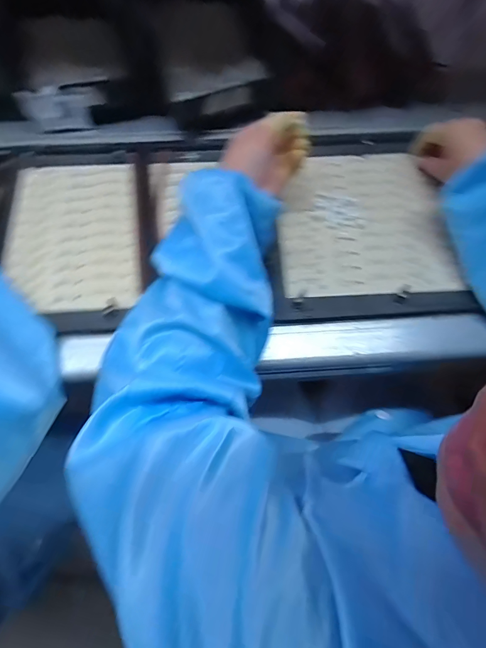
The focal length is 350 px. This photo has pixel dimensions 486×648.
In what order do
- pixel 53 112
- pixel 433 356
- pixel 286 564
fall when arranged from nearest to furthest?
pixel 286 564 < pixel 433 356 < pixel 53 112

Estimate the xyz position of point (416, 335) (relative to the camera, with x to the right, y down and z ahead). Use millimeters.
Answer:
(191, 13, 387)

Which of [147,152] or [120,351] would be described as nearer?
[120,351]

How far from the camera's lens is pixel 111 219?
450 mm

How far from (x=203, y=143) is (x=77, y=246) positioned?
21.8 cm

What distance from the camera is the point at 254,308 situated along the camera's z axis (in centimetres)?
31.7

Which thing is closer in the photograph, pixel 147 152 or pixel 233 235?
pixel 233 235

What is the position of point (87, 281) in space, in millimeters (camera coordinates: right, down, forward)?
(-185, -51, 421)

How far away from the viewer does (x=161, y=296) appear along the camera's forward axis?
0.331m

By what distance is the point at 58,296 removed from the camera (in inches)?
16.20

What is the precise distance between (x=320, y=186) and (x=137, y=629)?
1.525 feet

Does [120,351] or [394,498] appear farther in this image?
[120,351]

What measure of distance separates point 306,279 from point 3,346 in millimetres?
327

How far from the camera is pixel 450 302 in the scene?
1.336 ft

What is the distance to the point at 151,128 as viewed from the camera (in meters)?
0.482

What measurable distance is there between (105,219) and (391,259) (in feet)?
1.186

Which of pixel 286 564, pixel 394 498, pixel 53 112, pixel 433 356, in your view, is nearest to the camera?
pixel 286 564

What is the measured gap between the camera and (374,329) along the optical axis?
39.3 cm

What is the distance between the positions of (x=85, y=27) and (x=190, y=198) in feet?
1.190

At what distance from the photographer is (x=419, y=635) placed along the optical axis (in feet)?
0.425

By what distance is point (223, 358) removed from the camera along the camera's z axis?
32.1 centimetres

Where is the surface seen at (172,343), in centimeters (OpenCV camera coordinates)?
(-6.2, 1.7, 31.1)

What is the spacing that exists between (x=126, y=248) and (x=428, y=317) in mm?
365
